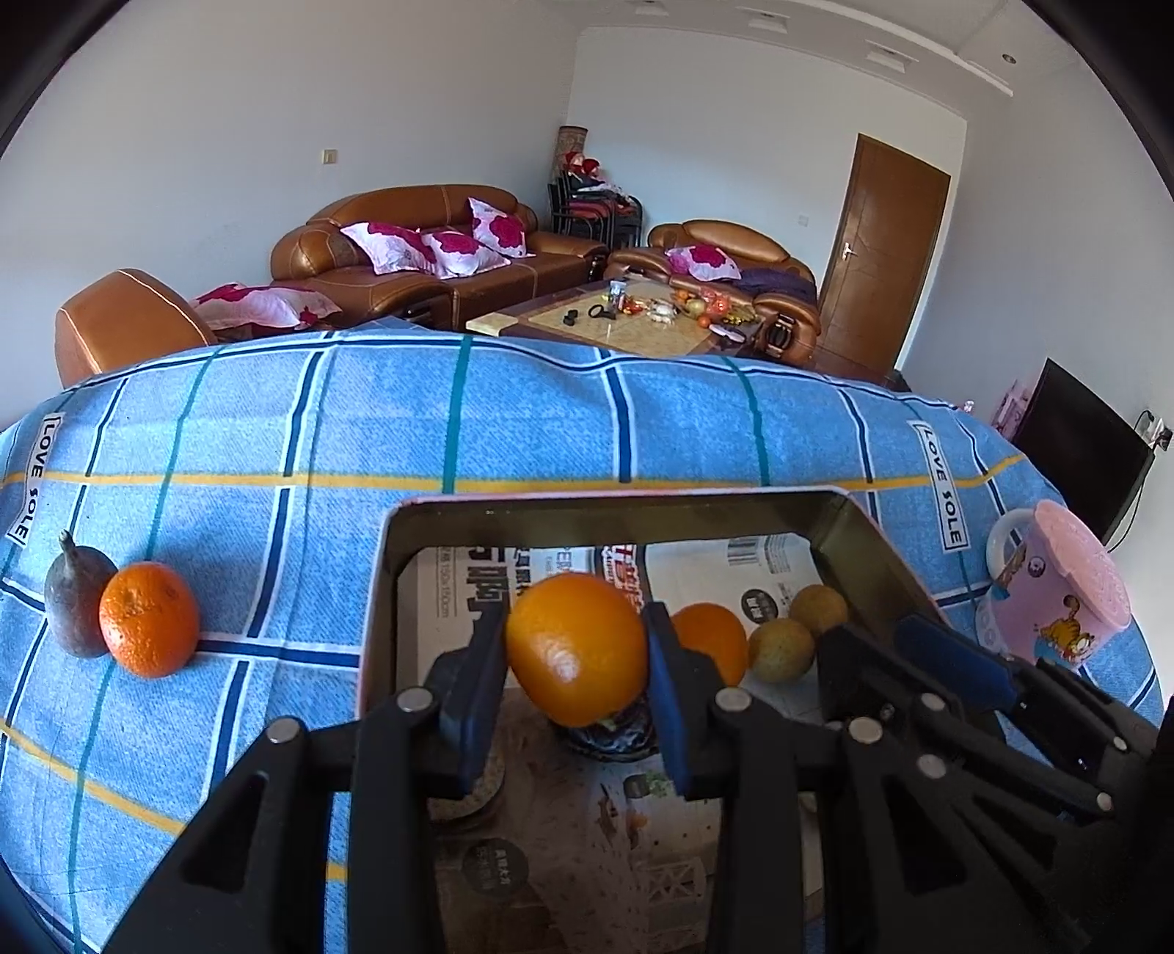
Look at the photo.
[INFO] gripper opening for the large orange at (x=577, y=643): 3.2 cm
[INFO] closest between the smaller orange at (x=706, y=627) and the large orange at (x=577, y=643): The large orange
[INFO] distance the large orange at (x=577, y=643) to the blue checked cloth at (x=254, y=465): 17.8 cm
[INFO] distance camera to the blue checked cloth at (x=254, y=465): 17.4 cm
